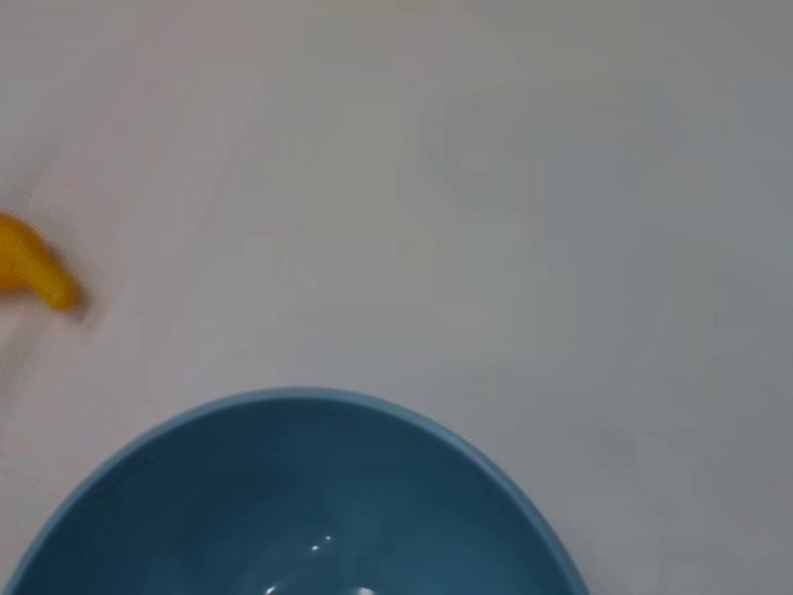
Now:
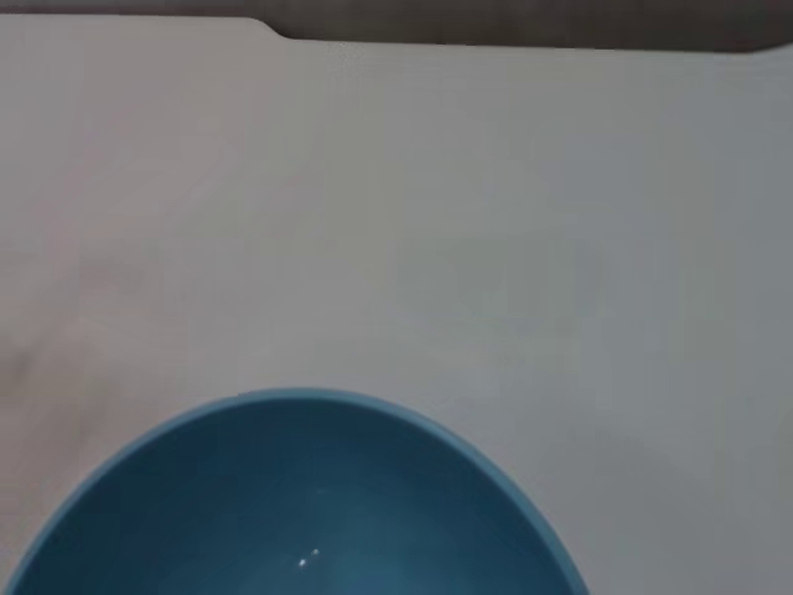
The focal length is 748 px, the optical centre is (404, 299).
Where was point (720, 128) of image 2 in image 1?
out of view
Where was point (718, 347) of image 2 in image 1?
out of view
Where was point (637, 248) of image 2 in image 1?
[736, 68]
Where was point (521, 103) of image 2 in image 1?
out of view
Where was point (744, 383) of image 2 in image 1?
out of view
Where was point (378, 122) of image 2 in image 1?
out of view
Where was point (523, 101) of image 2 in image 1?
out of view
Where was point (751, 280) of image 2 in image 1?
out of view
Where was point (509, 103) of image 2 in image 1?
out of view
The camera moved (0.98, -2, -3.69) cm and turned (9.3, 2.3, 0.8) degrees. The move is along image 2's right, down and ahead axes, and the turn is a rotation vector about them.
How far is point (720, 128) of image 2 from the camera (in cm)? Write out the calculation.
In image 1: out of view, so can't triangulate
Depth by eye ≈ 39.3 cm
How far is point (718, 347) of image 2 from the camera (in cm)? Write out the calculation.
In image 1: out of view, so can't triangulate
Depth by eye ≈ 32.7 cm
